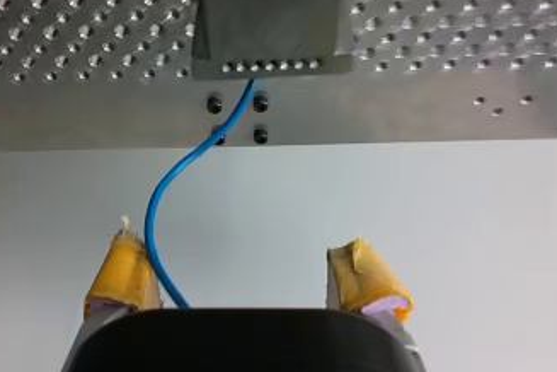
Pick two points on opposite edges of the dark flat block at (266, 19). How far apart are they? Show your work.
Physical size ≈ 7.8 cm
Edge pixels: (196, 22), (337, 17)
Size in the image = √((337 - 196)² + (22 - 17)²) = 141 px
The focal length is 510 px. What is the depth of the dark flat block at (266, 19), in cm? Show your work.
Distance = focal length · physical size / size in the image = 510 · 7.8 / 141 = 28.2 cm
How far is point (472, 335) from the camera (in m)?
0.716
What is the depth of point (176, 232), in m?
0.655
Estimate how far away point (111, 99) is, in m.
0.332
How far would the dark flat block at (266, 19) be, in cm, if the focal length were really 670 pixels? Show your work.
Distance = focal length · physical size / size in the image = 670 · 7.8 / 141 = 37.1 cm
